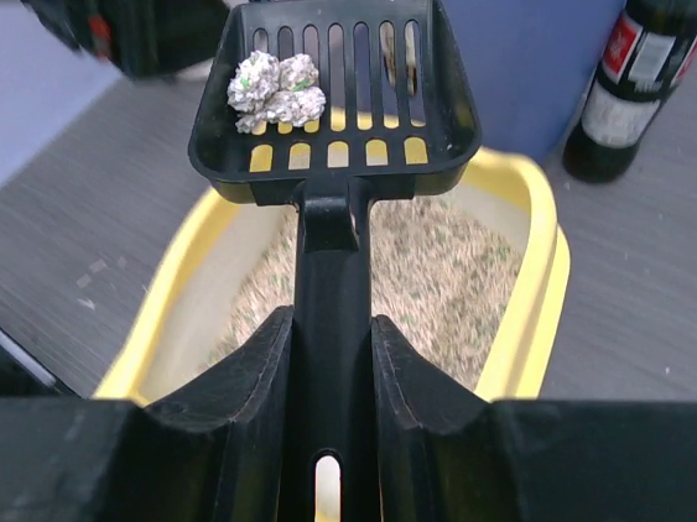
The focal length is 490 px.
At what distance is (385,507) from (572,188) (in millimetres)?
461

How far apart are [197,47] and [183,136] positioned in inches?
13.94

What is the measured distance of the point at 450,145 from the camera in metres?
0.18

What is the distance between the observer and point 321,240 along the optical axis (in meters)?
0.14

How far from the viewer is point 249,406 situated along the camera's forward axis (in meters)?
0.08

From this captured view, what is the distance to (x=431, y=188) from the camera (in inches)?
6.59

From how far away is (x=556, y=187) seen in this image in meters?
0.49

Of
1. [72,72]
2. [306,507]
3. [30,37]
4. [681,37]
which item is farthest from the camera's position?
[72,72]

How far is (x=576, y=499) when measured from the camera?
0.03 metres

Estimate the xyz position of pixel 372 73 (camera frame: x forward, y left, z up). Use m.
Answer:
(0.207, -0.010, 0.080)

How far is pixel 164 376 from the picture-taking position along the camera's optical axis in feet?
1.29

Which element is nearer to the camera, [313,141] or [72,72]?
[313,141]

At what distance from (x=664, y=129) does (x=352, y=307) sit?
0.53 metres

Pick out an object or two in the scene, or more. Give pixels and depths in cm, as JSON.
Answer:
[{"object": "black slotted plastic scoop", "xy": [333, 184], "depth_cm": 14.0}]

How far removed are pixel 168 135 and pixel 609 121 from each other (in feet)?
1.59

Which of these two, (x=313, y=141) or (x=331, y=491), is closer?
(x=331, y=491)

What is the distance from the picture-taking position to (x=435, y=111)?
0.649 feet

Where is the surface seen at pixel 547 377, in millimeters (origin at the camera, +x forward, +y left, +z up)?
(402, -165, -97)
